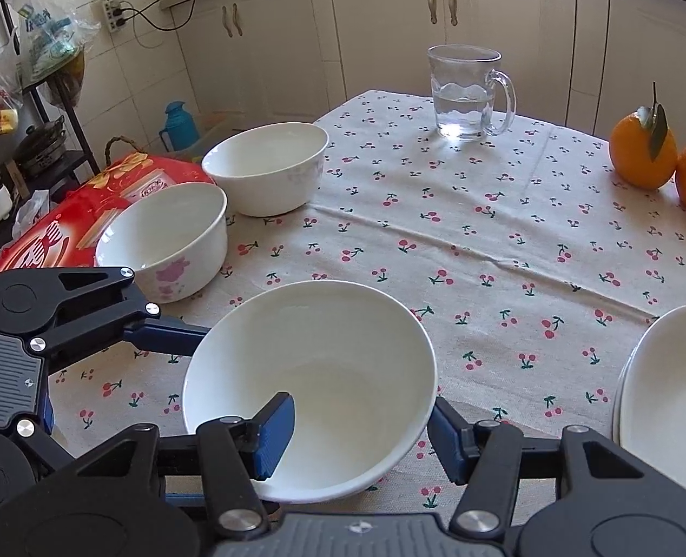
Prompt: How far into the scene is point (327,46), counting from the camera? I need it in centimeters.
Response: Maybe 121.8 centimeters.

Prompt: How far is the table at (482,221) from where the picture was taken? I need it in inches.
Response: It's roughly 12.1 inches from the lens.

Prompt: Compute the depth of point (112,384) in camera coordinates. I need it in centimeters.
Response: That's 23.7 centimeters.

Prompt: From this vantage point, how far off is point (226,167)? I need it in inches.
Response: Approximately 13.8 inches.

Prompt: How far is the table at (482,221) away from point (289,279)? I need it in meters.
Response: That's roughly 0.158 meters.

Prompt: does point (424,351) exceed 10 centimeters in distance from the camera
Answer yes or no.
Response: yes

